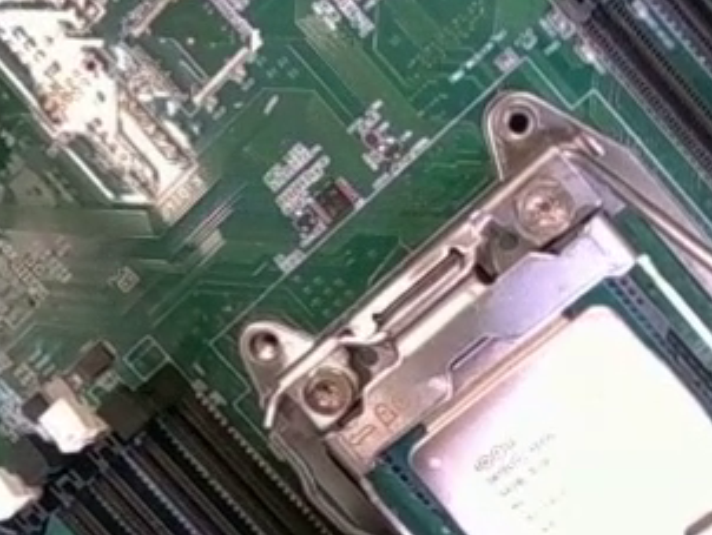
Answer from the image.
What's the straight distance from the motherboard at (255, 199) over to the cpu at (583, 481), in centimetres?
7 centimetres
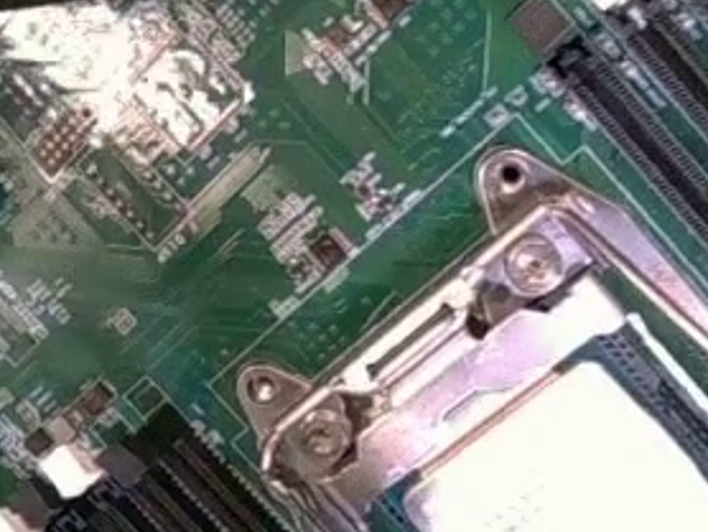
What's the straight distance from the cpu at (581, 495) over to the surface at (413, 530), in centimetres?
3 centimetres
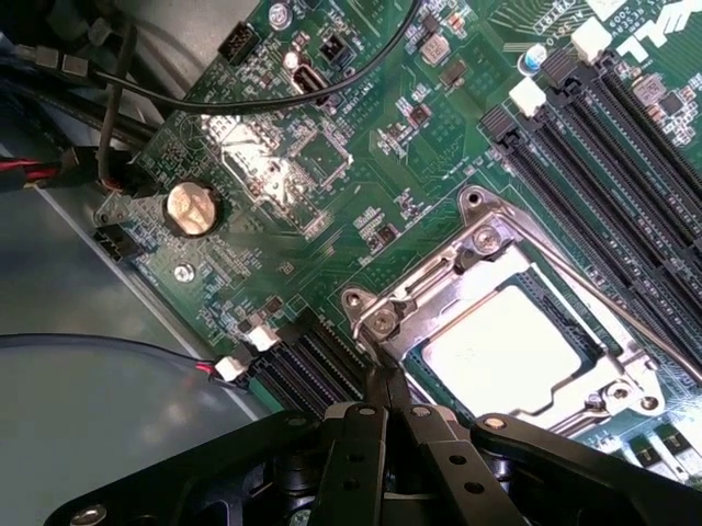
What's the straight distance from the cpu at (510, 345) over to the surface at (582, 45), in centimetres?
9 centimetres
